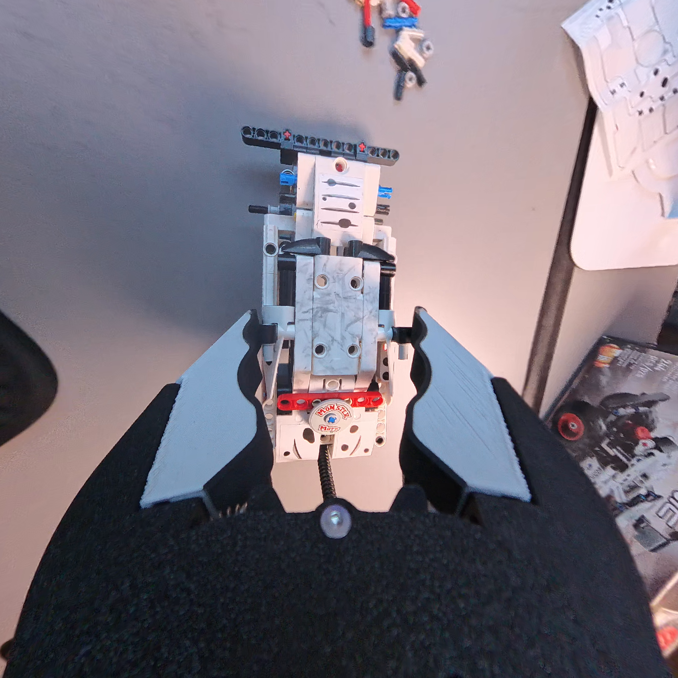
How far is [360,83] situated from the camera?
0.201 m

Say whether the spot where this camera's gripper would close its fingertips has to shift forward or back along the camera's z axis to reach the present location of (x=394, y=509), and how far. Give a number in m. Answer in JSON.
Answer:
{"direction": "back", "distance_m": 0.095}

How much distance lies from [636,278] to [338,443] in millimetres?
370

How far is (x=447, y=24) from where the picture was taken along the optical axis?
0.662 ft

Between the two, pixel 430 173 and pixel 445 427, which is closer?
pixel 445 427

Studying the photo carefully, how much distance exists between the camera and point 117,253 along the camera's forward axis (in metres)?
0.199

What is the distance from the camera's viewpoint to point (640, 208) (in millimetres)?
275

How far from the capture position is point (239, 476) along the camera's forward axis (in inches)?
2.61

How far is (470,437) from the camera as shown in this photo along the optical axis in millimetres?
72

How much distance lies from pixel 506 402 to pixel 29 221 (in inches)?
11.22

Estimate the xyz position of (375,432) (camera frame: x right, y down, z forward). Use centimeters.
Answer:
(2.1, 5.4, 16.5)

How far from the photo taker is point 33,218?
0.184 meters

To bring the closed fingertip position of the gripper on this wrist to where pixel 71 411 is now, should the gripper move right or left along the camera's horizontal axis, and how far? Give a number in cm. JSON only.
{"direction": "left", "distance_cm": 20.9}

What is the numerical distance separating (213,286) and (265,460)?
180 mm

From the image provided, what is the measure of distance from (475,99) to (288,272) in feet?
0.720

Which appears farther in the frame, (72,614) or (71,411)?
(71,411)

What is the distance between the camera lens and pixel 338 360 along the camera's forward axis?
135 millimetres

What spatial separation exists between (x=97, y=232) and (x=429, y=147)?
25.0 centimetres

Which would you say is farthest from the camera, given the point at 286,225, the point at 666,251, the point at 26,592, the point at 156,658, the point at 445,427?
the point at 666,251

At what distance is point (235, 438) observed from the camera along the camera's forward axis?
7.1cm

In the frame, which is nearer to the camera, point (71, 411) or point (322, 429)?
point (322, 429)

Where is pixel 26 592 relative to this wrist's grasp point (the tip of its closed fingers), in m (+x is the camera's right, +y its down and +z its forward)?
(-0.282, 0.242, 0.104)

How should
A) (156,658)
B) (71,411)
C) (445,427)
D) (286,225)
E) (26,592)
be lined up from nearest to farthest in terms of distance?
(156,658) < (445,427) < (286,225) < (71,411) < (26,592)

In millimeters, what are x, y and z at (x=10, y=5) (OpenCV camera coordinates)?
(-180, -183, 156)

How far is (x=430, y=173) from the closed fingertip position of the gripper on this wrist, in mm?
159

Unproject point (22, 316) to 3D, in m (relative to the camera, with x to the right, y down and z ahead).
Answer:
(-0.220, -0.016, 0.198)

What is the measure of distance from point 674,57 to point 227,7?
0.342 metres
